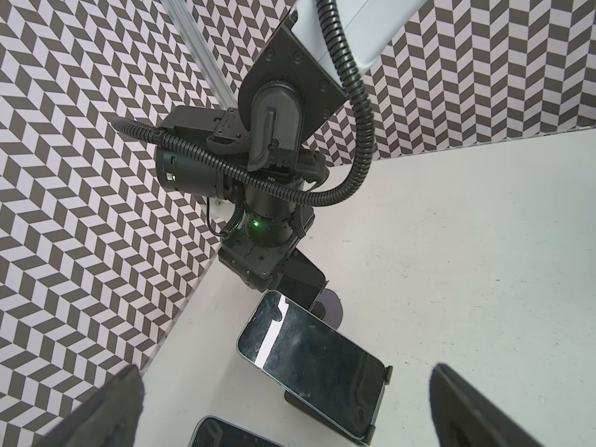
Question: Determine the left-right offset of the phone at <331, 374> from the fingertips. Answer in centimeters. A rough figure will do. Reply in plain English.
Answer: To be in line with the phone at <331, 374>, the fingertips should slide 5 centimeters to the right.

Question: Along the gripper's pointing direction, how far is the fingertip plane from the phone at <331, 374> in centimeters? A rough figure will do. Reply in plain English.
Answer: The phone at <331, 374> lies ahead of the gripper tips, along the gripper axis, by 13 centimeters.

